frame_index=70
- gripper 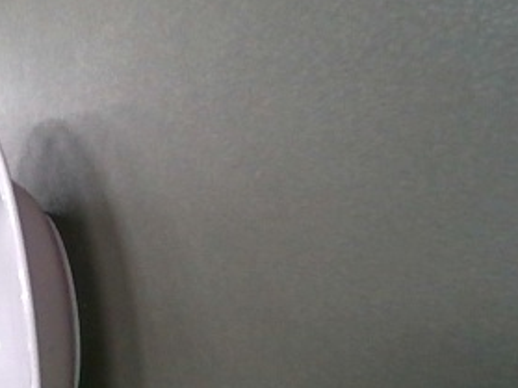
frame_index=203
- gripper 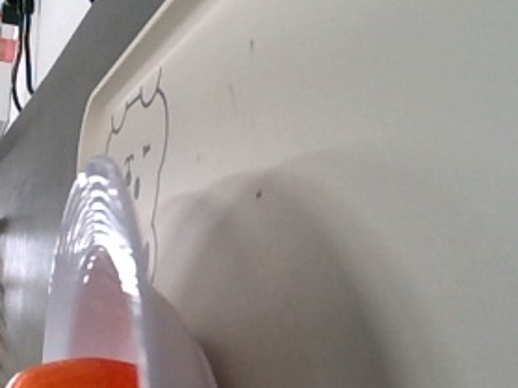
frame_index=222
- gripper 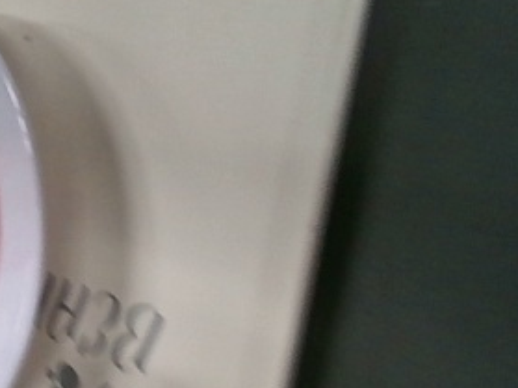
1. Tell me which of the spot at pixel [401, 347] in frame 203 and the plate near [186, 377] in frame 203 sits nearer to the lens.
the spot at pixel [401, 347] in frame 203
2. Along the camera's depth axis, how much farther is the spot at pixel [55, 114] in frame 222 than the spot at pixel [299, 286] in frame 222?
6.2 cm
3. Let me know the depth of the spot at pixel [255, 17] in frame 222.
26.2 cm
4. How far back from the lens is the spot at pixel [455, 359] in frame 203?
13.2 cm
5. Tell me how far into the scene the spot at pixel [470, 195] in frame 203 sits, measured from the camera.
13.5 cm
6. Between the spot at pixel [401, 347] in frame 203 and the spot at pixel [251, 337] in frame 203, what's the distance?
6.7 cm
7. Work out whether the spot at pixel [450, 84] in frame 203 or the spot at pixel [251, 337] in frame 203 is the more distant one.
the spot at pixel [251, 337] in frame 203
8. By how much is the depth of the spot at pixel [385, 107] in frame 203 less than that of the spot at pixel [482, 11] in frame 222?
6.5 cm
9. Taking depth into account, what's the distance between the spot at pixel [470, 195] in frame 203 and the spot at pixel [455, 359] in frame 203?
2.9 cm
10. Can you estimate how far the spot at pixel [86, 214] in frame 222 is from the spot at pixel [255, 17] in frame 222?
10.7 cm
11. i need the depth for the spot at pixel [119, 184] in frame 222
29.0 cm
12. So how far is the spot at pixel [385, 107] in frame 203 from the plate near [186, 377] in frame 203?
8.5 cm
